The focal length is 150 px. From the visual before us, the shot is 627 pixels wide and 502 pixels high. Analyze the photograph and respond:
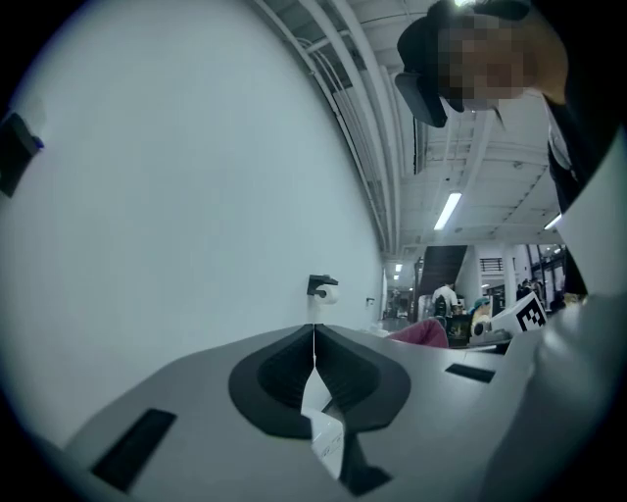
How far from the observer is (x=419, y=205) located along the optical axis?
8.013ft

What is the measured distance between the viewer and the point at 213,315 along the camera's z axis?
1.043ft

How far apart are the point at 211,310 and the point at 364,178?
1.954 metres

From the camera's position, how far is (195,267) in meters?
0.291

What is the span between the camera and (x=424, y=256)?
381.5cm

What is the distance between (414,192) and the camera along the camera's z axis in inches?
86.91

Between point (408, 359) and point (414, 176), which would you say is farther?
point (414, 176)

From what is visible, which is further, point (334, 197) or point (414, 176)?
point (414, 176)

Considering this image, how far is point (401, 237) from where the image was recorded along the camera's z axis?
12.015ft

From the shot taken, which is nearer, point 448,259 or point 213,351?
point 213,351

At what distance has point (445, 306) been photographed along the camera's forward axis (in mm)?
2123

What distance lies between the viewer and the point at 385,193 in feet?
6.382

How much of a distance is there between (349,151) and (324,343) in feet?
6.449

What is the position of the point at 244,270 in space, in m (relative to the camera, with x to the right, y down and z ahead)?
(-0.197, 0.055, 0.412)

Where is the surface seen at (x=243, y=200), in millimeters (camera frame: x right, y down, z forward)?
(-205, -153, 409)

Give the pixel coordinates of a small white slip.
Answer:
(323, 422)

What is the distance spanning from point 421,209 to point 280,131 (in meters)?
3.076

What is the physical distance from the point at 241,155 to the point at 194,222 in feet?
0.854
